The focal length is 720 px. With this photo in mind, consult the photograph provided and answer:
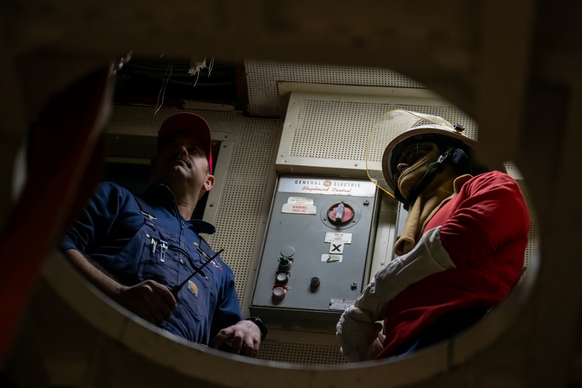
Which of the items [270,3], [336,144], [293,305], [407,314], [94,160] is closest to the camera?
[270,3]

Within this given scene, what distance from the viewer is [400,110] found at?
4.95 meters

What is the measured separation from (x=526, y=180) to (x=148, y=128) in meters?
4.23

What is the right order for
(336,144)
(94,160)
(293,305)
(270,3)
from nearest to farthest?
(270,3)
(94,160)
(293,305)
(336,144)

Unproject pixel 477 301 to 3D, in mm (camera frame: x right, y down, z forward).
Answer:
(807, 464, 3108)

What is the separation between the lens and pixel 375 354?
3516 mm

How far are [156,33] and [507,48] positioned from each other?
2.85ft

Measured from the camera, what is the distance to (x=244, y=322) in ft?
12.7

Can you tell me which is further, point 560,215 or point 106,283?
point 106,283

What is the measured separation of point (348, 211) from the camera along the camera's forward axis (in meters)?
5.02

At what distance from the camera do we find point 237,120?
5922mm

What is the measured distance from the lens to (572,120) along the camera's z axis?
1.81 meters

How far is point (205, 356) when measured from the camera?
2.52 meters

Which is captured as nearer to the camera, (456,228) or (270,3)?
(270,3)

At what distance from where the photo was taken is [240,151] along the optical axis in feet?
18.7

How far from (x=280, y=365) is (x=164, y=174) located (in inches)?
92.6

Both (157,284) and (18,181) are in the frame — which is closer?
(18,181)

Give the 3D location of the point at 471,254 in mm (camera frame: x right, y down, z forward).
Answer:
(797, 266, 3178)

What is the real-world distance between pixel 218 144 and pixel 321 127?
34.1 inches

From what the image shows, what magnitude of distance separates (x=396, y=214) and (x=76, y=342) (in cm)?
297

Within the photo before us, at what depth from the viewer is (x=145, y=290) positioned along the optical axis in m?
3.26

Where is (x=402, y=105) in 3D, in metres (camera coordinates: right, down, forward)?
(0.86, -0.68, 5.56)

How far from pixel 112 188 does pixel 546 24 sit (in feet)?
9.36
